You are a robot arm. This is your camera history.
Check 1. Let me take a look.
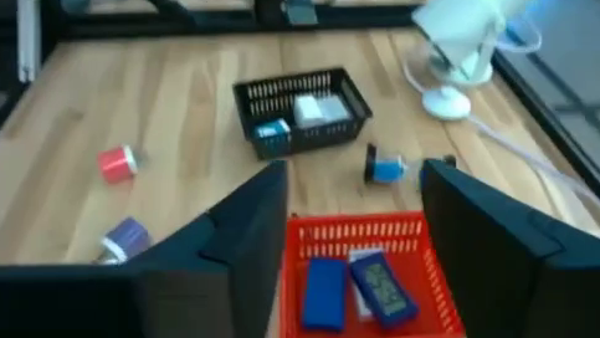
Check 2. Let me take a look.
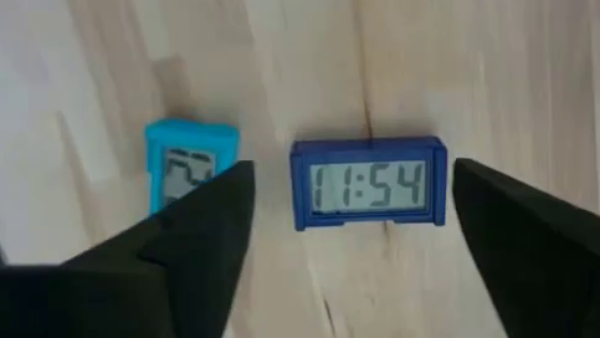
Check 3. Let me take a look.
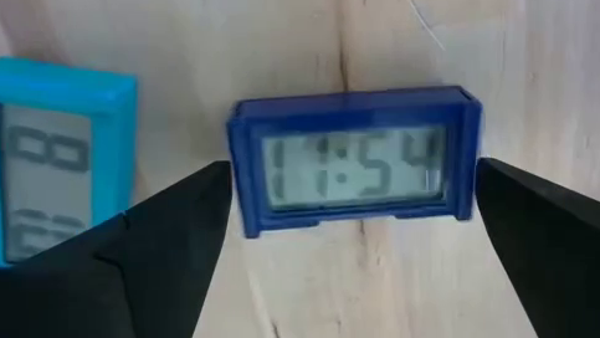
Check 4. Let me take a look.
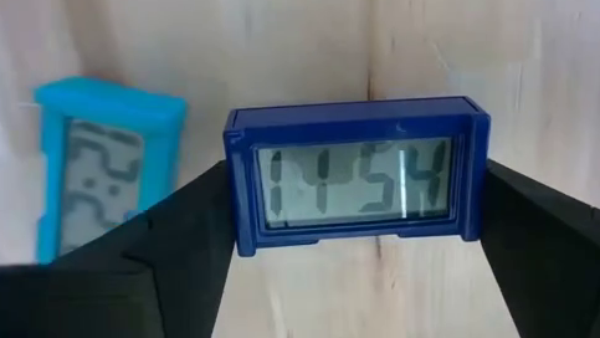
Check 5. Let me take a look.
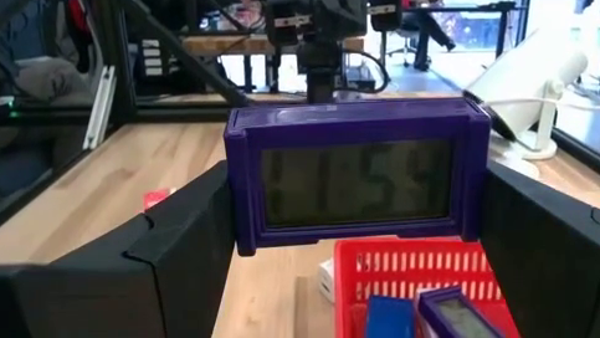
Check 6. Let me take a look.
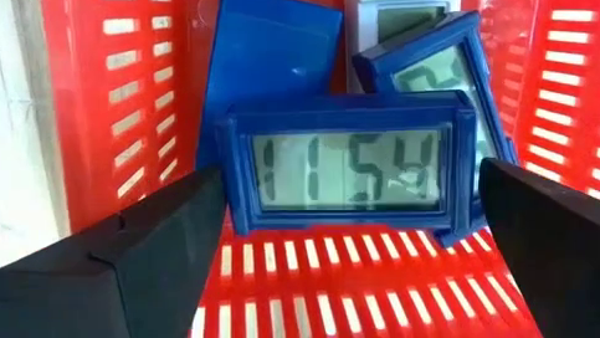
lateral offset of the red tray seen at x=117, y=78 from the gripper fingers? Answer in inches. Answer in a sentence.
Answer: The lateral shift required before the jaws line up with the red tray seen at x=117, y=78 is 2.1 in to the left.
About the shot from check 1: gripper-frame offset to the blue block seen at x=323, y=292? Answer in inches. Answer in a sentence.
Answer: In gripper coordinates, the offset from the fingertips to the blue block seen at x=323, y=292 is 0.5 in to the left, 8.6 in down and 7.1 in forward.
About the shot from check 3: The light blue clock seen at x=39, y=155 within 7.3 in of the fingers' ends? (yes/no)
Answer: yes
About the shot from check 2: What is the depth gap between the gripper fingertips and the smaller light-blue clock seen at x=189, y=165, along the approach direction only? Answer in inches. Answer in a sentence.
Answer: Measured along the approach axis, the fingertips are short of the smaller light-blue clock seen at x=189, y=165 by 2.0 in.
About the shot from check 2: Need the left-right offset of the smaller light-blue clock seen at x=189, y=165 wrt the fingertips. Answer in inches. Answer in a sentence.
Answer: The side offset from the fingertips to the smaller light-blue clock seen at x=189, y=165 works out to 2.6 in to the left.
